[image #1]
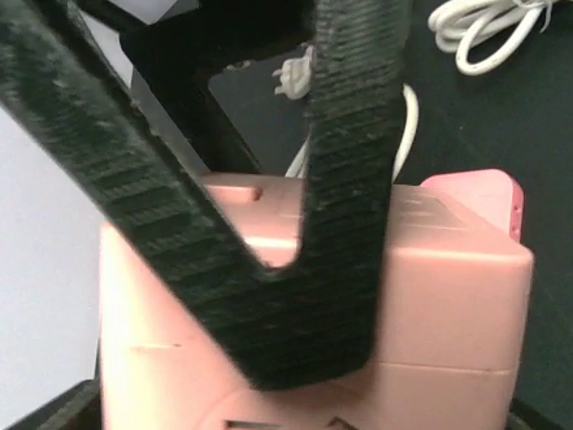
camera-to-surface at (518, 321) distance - 6.8 cm
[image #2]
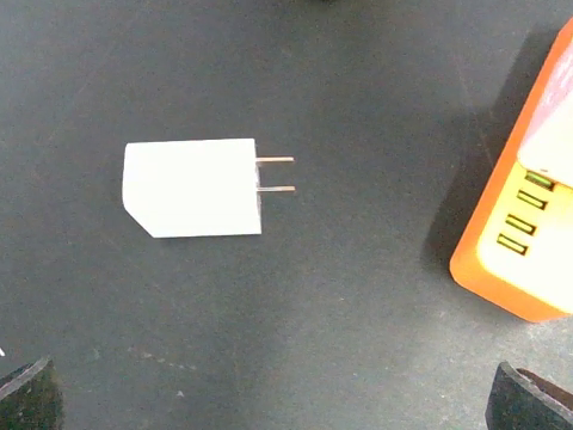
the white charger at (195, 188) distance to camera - 17.7 cm
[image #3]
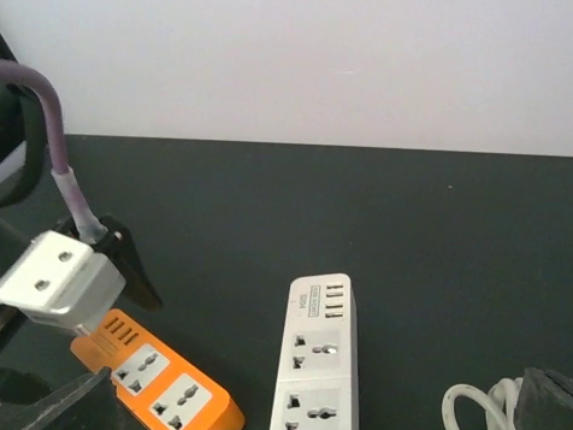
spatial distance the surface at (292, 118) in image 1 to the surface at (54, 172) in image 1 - 38.4 cm
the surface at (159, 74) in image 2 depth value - 25.0 cm
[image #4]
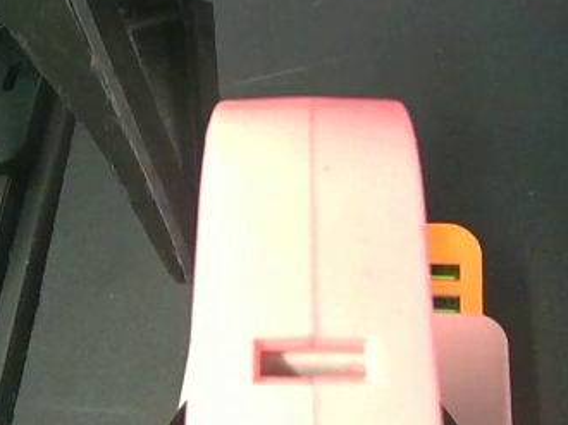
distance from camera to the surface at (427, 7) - 27.6 cm
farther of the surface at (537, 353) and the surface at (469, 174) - the surface at (469, 174)
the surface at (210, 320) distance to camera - 5.3 cm
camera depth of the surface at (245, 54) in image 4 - 28.7 cm
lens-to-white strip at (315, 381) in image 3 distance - 29.1 cm
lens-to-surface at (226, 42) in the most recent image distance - 29.3 cm
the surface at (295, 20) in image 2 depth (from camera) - 26.0 cm
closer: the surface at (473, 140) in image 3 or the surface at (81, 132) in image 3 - the surface at (473, 140) in image 3
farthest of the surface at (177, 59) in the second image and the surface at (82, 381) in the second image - the surface at (177, 59) in the second image
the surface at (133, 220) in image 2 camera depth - 22.4 cm
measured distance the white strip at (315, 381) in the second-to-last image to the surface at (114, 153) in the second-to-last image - 53.9 cm
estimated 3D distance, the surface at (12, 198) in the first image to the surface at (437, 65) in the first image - 52.7 cm
